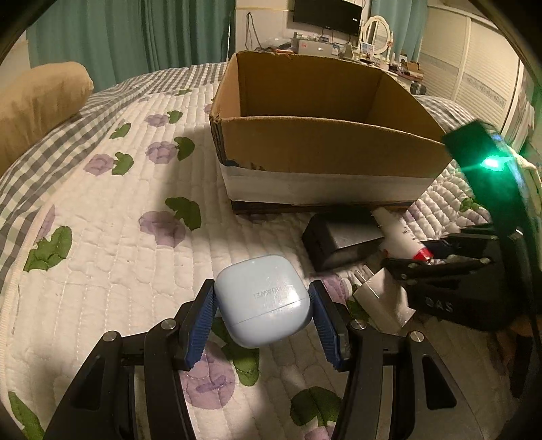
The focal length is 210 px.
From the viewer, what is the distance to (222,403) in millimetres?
80

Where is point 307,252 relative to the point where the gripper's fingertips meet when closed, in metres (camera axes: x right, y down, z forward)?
(0.040, -0.016, 0.054)

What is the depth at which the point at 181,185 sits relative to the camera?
206 millimetres

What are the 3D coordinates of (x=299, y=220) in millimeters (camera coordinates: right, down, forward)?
(37, -12, 207)

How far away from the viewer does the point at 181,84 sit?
0.378 m

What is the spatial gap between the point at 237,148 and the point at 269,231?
87mm

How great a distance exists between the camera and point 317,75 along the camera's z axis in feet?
0.743

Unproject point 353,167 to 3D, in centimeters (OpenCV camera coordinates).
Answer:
(7.1, -5.1, 14.7)

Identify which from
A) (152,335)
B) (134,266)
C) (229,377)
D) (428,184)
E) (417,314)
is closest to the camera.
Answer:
(152,335)

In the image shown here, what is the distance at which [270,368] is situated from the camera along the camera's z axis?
0.112 metres

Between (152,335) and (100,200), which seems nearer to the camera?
(152,335)

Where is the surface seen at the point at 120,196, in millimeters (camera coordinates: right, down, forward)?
(-131, -32, 158)

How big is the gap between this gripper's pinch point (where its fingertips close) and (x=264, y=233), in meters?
0.070

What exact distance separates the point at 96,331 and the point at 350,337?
0.408ft

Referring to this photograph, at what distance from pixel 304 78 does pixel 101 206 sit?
0.292m

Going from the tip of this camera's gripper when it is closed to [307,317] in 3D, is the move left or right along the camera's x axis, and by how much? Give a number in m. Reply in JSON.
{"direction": "right", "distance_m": 0.023}

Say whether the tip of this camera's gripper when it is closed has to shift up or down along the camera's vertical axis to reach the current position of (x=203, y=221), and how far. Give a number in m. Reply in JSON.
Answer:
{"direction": "up", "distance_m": 0.044}

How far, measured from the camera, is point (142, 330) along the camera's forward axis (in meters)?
0.095

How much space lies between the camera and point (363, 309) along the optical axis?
157 mm

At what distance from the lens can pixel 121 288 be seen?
106 mm

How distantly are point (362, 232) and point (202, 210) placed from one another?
14.8cm

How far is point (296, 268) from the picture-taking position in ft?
0.565

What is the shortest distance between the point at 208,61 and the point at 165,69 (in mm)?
1751

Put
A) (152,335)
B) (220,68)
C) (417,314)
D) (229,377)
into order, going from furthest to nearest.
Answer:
(220,68) > (417,314) > (229,377) > (152,335)

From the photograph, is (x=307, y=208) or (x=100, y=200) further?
(x=307, y=208)

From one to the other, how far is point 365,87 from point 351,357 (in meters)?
0.342
